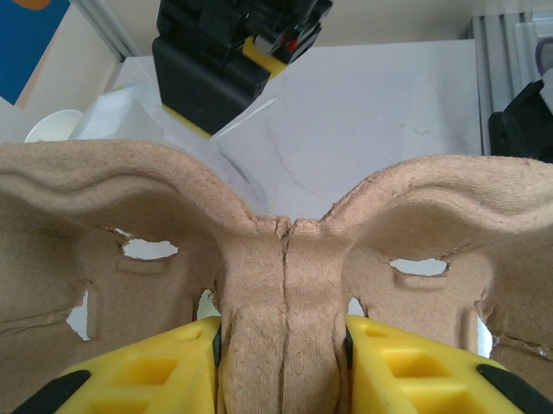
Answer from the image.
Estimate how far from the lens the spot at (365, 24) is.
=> 25.2 in
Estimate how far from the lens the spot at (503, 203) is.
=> 3.2 in
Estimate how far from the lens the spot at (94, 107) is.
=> 12.6 in
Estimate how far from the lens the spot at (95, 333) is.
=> 4.1 in
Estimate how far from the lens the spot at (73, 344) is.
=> 4.3 in
